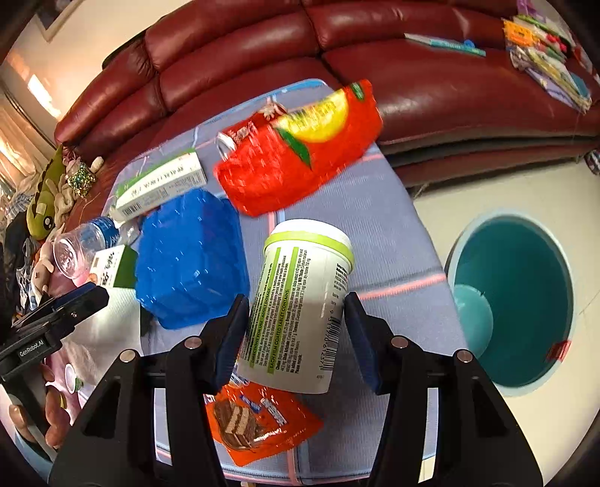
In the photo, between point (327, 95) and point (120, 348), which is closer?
point (120, 348)

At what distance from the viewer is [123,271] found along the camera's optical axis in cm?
20.3

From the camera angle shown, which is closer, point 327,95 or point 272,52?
point 327,95

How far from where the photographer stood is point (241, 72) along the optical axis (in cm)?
70.7

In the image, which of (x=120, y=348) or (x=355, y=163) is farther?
(x=355, y=163)

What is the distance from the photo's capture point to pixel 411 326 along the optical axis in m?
0.151

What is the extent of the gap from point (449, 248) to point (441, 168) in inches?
9.91

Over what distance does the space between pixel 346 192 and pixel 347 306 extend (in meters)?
0.147

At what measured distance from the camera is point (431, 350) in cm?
13.8

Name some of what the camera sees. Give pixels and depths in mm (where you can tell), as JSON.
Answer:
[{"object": "white supplement jar", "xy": [300, 311], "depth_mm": 99}, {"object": "orange wafer wrapper", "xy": [259, 423], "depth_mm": 132}, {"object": "teal bin", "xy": [514, 300]}]

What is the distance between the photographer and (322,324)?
99 millimetres

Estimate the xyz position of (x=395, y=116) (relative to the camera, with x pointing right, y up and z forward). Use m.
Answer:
(0.206, 0.264, 0.402)

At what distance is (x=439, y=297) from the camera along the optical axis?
0.154 meters

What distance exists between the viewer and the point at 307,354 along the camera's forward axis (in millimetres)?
92

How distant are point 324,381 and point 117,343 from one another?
0.670 feet

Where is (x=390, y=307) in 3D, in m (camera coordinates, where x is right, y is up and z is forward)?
(0.073, -0.051, 0.163)

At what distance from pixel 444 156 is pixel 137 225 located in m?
0.709

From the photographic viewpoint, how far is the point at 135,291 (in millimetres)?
190
